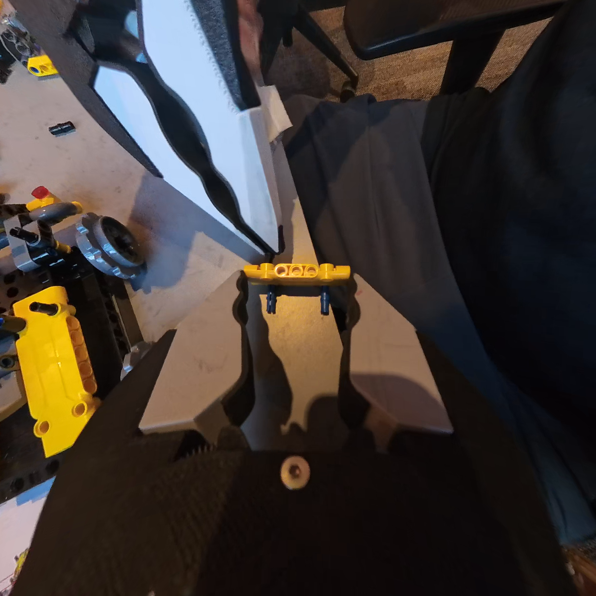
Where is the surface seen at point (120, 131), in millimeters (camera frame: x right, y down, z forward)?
(-83, -78, 117)

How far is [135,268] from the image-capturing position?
0.15m

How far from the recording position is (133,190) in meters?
0.17

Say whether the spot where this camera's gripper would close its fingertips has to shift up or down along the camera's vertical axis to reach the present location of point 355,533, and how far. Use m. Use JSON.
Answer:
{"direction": "down", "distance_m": 0.055}

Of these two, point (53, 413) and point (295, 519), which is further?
point (53, 413)

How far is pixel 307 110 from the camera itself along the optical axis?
0.965 feet

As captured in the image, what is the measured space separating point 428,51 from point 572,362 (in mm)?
1403

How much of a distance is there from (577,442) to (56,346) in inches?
14.31

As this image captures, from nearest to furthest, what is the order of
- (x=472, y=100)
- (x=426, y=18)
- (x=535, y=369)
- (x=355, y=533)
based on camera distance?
1. (x=355, y=533)
2. (x=535, y=369)
3. (x=426, y=18)
4. (x=472, y=100)

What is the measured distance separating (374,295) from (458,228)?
0.15 m

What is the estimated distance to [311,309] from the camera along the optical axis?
5.98 inches

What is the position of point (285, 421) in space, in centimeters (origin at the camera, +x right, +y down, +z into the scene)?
(-0.7, 6.9, 13.9)

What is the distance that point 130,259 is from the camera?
14.2 centimetres

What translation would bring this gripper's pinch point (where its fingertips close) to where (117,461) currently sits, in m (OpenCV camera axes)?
(-0.040, 0.051, -0.097)

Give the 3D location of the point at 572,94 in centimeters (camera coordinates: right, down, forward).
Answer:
(15.7, -11.6, 14.3)

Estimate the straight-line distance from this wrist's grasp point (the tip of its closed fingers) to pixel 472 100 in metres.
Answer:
0.29

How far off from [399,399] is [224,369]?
51 mm

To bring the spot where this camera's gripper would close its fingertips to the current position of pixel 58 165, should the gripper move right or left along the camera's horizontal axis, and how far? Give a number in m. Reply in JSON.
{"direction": "left", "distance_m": 0.175}

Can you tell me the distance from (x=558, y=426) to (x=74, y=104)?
465 millimetres

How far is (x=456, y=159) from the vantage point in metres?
0.22

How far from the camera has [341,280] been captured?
5.28 inches

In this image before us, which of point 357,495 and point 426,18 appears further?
point 426,18

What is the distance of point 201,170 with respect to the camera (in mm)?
118

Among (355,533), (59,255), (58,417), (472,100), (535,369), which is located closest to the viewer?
(355,533)

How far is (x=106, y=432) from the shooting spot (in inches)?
2.37

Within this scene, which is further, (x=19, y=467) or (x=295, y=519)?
(x=19, y=467)

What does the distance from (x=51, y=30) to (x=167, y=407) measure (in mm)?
146
